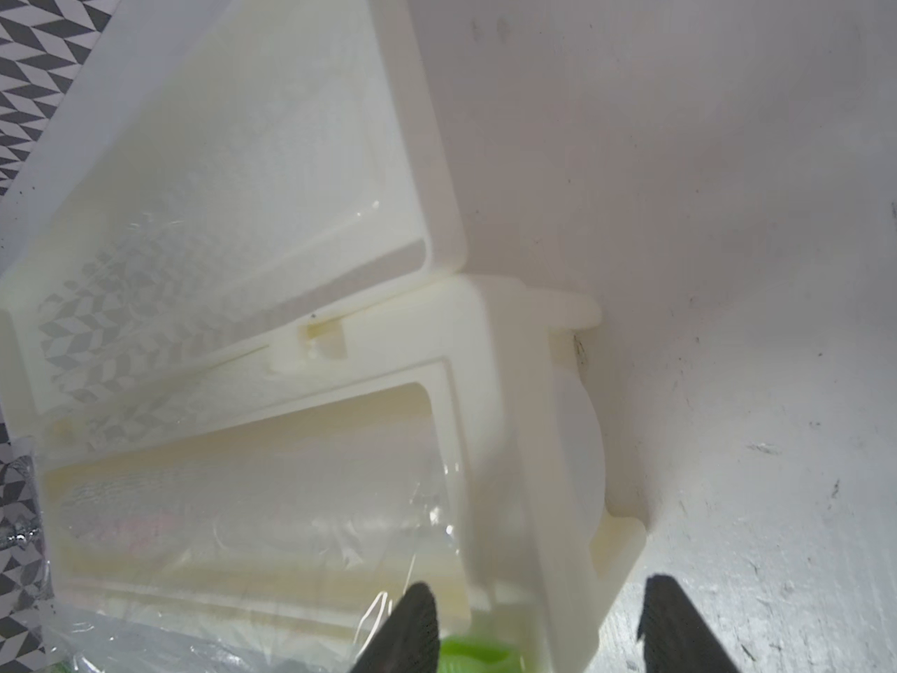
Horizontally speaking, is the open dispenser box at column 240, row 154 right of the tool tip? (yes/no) no
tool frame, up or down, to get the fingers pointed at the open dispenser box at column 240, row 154 up
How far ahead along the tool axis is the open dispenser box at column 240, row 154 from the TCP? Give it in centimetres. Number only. 8.1
